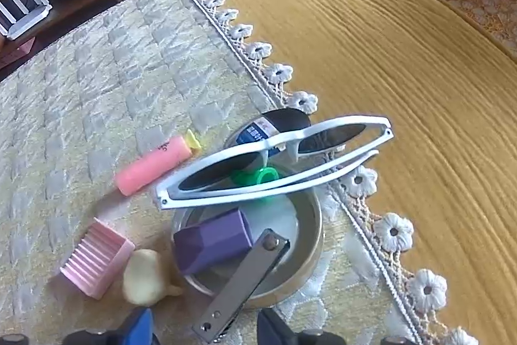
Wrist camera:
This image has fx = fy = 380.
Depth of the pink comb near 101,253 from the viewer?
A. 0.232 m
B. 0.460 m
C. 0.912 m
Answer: A.
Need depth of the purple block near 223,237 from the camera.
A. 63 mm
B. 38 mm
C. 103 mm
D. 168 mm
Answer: D.
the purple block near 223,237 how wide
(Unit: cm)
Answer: 2.0 cm
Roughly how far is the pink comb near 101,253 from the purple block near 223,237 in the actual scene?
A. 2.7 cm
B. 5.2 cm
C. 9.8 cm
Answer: C.
